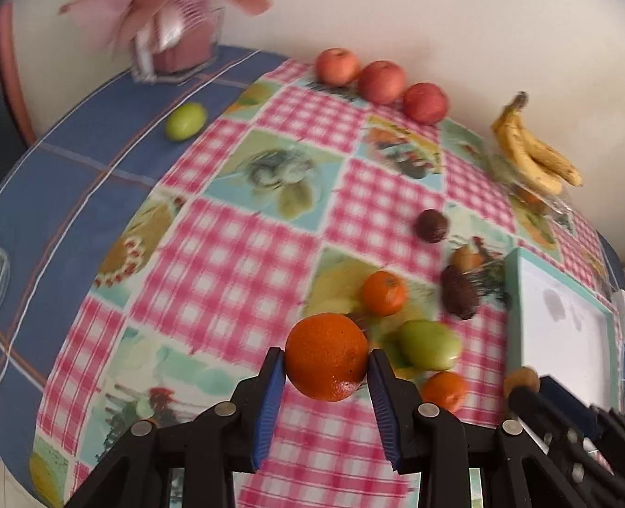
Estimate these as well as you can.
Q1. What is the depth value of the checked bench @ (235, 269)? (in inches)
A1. Roughly 8.6in.

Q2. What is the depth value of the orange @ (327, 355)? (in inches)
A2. Roughly 4.2in.

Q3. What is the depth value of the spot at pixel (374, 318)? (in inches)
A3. Roughly 8.8in.

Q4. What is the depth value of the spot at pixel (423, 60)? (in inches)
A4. Roughly 15.3in.

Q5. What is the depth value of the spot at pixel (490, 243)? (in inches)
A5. Roughly 11.9in.

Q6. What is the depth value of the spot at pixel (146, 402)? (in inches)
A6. Roughly 6.0in.

